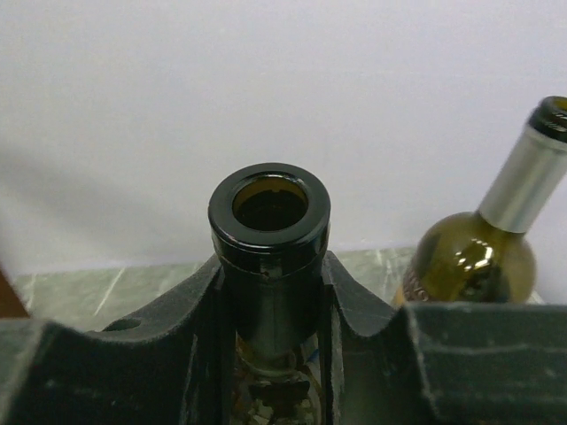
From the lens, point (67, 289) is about 0.42 m away.
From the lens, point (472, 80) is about 0.37 m away.
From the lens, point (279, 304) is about 0.11 m away.
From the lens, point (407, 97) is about 0.37 m away.
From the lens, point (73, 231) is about 0.41 m away.
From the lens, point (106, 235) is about 0.42 m away.
